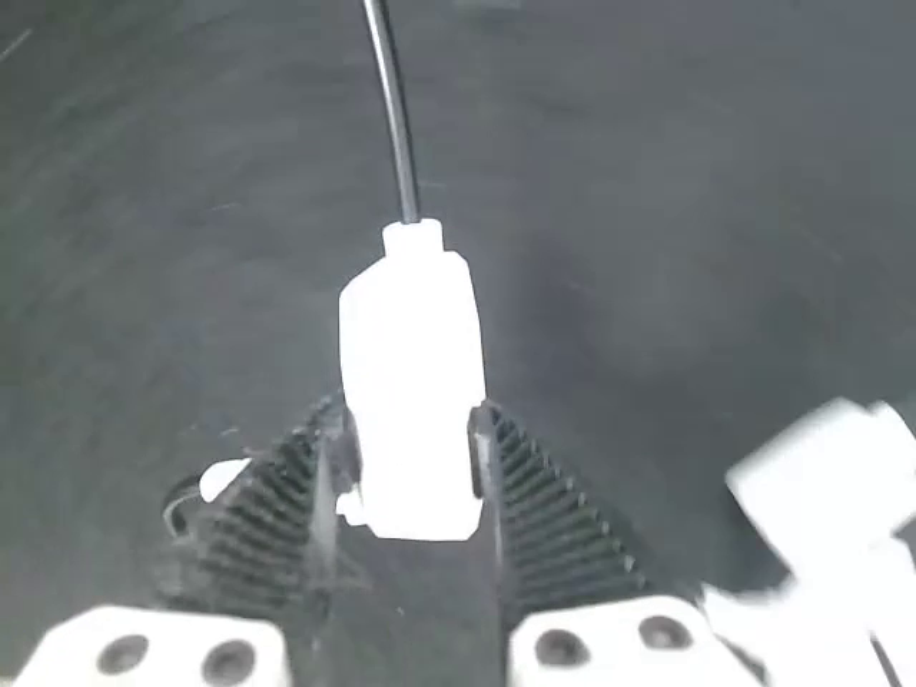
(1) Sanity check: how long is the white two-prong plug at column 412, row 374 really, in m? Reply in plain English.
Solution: At its longest, the white two-prong plug at column 412, row 374 measures roughly 0.063 m.
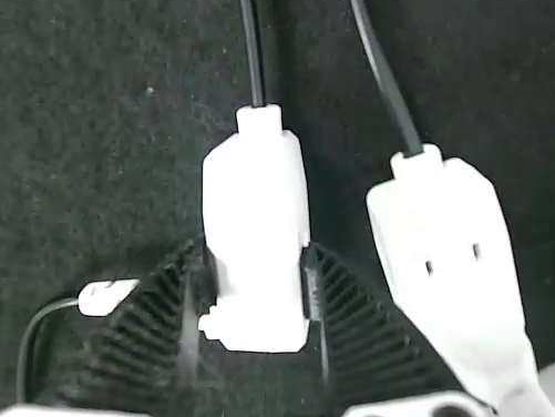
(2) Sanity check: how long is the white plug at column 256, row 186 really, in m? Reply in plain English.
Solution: At its longest, the white plug at column 256, row 186 measures roughly 0.060 m.
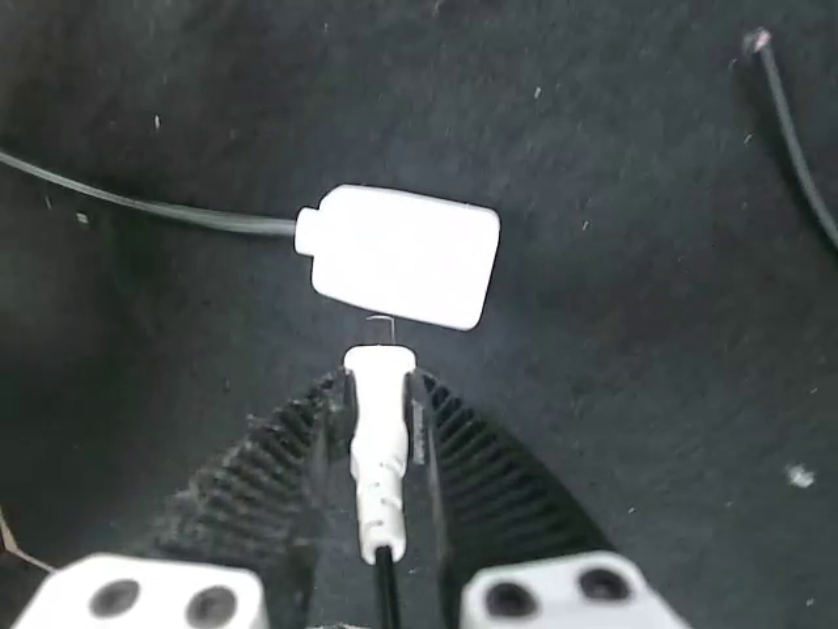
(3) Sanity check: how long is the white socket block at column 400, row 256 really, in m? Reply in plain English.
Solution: At its longest, the white socket block at column 400, row 256 measures roughly 0.055 m.
